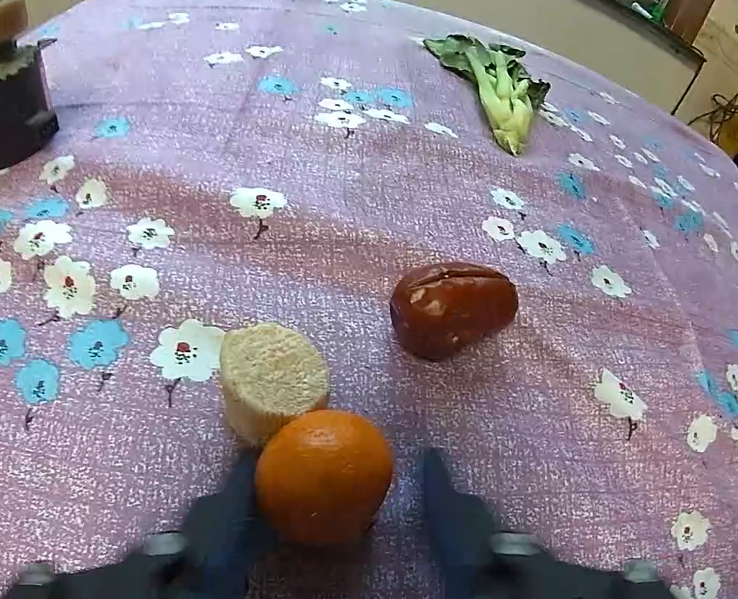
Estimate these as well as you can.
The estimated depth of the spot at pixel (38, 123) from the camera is 174 millimeters.
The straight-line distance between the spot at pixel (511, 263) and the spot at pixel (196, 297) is 136 millimeters.
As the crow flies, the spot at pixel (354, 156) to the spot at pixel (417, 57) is 183 millimeters.
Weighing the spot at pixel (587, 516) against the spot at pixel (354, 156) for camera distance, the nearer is the spot at pixel (587, 516).
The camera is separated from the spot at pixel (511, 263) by 198 millimeters.
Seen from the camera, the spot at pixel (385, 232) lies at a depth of 182 millimeters.
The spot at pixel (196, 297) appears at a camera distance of 149 millimeters.
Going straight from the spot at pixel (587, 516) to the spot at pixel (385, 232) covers 136 millimeters.
